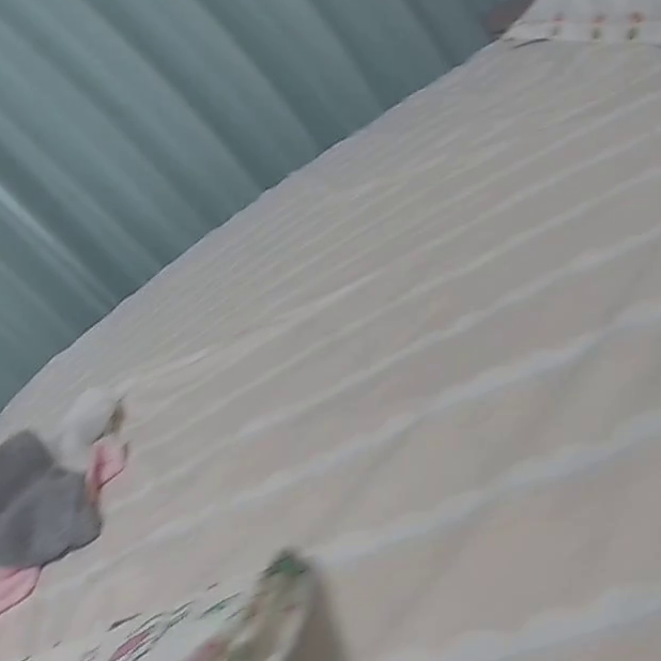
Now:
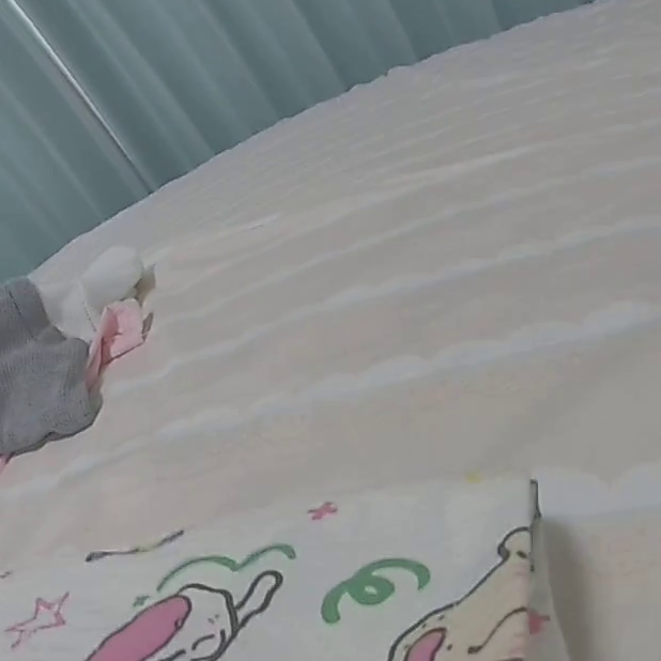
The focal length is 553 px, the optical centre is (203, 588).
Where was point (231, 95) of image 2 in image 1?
[162, 210]
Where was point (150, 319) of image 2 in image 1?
[126, 448]
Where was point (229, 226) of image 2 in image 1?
[175, 357]
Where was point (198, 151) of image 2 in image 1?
[143, 263]
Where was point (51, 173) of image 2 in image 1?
[19, 301]
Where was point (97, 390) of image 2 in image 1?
[98, 510]
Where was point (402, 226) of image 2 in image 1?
[287, 361]
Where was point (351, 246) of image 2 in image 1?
[255, 381]
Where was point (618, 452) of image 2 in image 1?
[382, 514]
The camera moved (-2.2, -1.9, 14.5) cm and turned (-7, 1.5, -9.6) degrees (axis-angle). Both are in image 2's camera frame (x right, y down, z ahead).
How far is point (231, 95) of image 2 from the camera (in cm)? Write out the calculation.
Match in image 1: (162, 210)
Lens distortion: too large to triangulate
Depth: about 105.4 cm
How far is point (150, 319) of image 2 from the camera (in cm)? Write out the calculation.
Match in image 1: (126, 448)
Lens distortion: too large to triangulate
Depth: about 42.6 cm
